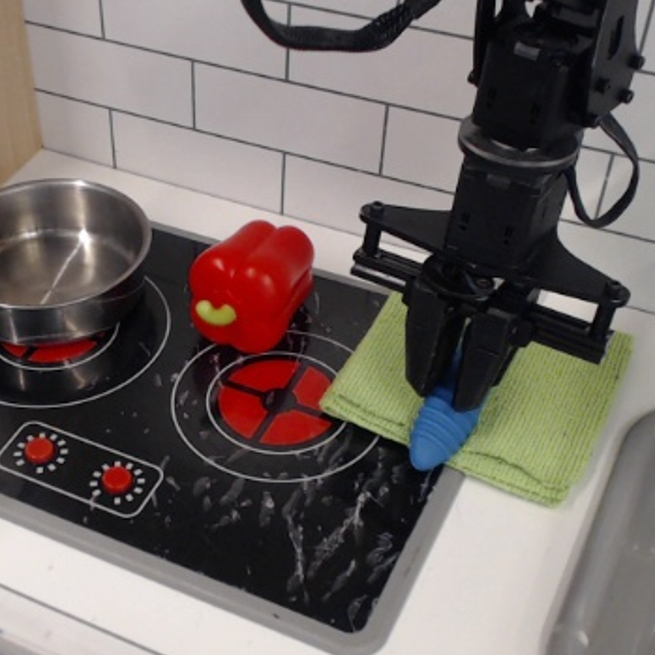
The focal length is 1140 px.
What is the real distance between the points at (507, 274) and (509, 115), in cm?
5.8
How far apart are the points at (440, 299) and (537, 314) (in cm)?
3.6
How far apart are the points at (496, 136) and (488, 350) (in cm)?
8.1
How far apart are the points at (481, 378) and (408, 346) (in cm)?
3.1
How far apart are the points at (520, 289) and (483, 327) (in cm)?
1.9
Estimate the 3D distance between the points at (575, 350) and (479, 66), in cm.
10.7
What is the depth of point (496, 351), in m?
0.424
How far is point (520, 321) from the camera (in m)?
0.413
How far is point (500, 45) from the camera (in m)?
0.368
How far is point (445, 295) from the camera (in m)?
0.427
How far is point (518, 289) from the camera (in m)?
0.420
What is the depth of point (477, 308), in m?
0.430
